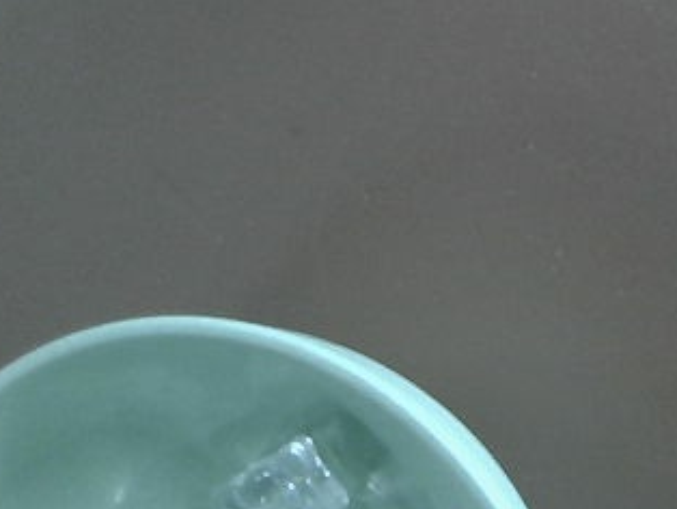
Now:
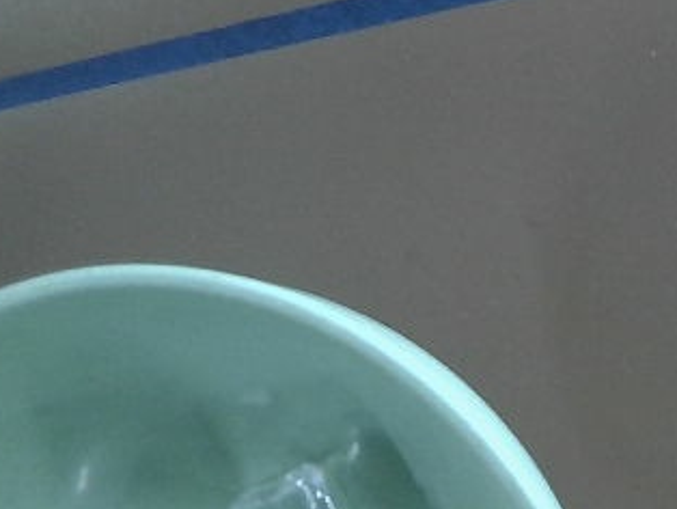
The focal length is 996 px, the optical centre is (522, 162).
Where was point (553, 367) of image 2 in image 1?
[323, 296]
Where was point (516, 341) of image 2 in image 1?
[281, 269]
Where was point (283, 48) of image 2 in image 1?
out of view
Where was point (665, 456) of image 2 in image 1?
[450, 389]
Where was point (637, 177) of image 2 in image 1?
[410, 72]
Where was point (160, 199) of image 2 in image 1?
out of view
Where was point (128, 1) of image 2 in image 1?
out of view
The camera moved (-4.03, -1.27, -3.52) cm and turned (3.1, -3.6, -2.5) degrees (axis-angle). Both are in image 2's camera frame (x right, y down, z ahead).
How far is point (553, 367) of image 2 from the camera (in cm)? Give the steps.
Same point in image 1: (323, 296)
Lens distortion: small
With the camera's turn undone = (323, 296) rotated by (-3.1, 3.6, 2.5) degrees = (379, 342)
Disparity in x = 379 − 553 = -174 px
Pixels from centre = 379 − 522 = -143 px
Depth = (focal length × move right − pixels from centre × move ahead) / disparity = (996 × (-4.03) − (-143) × (-3.52)) / (-174) = (-4013.88 − 503.36) / (-174) = -4517.24 / (-174) = 26.0 cm
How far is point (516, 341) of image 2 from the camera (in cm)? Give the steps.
Same point in image 1: (281, 269)
Lens distortion: small
With the camera's turn undone = (281, 269) rotated by (-3.1, 3.6, 2.5) degrees = (339, 313)
Disparity in x = 339 − 516 = -177 px
Pixels from centre = 339 − 522 = -183 px
Depth = (focal length × move right − pixels from centre × move ahead) / disparity = (996 × (-4.03) − (-183) × (-3.52)) / (-177) = (-4013.88 − 644.16) / (-177) = -4658.04 / (-177) = 26.3 cm
